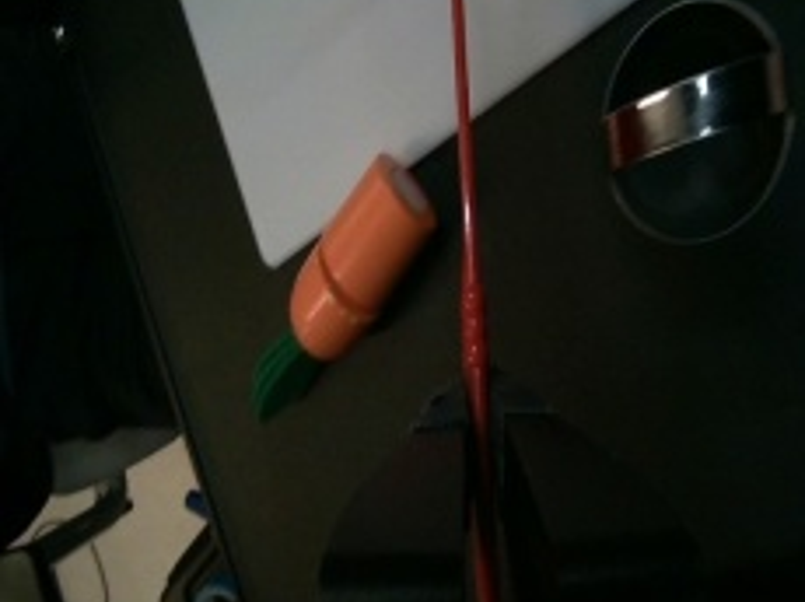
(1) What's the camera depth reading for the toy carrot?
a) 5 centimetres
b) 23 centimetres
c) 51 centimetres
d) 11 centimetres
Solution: b) 23 centimetres
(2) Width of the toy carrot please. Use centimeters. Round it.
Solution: 4 centimetres
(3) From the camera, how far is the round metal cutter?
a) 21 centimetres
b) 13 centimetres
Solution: b) 13 centimetres
